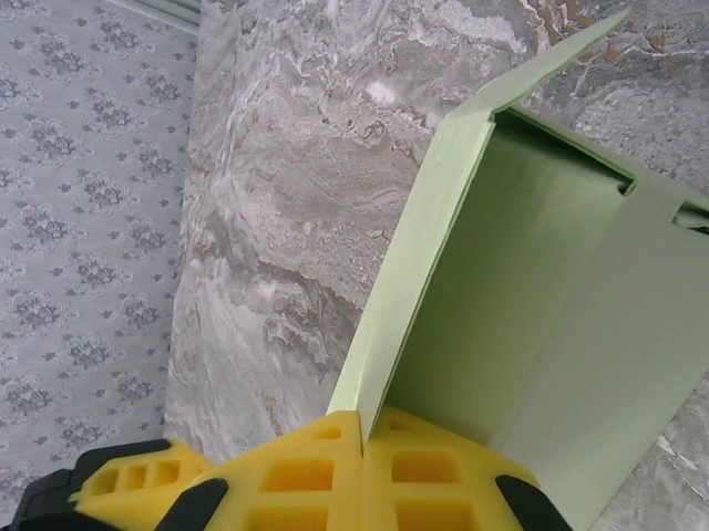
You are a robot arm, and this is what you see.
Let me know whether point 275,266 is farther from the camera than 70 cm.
No
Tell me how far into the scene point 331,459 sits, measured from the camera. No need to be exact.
7 cm
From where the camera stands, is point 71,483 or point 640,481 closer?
Point 640,481
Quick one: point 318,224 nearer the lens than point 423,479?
No
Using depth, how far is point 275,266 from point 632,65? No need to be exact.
29 cm
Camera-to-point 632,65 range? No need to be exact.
16 cm
